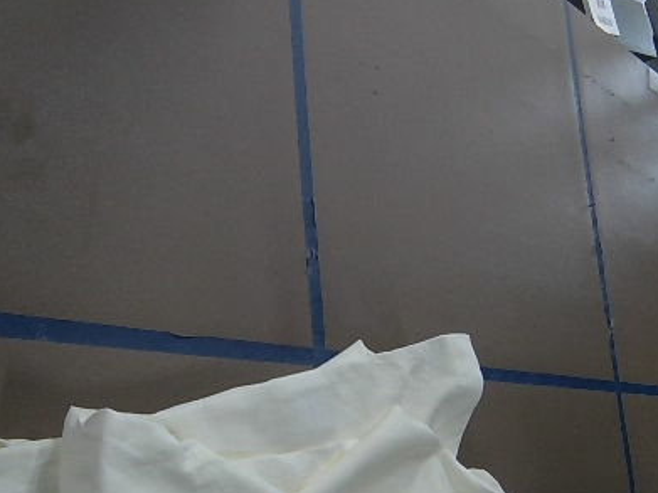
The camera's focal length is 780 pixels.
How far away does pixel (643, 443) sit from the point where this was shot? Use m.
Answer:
0.732
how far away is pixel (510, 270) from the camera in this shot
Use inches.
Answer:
24.5
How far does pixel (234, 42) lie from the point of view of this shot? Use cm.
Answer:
44.8
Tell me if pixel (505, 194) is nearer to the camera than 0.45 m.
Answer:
no
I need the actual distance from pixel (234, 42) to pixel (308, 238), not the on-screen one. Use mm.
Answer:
117
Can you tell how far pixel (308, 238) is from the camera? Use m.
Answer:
0.454
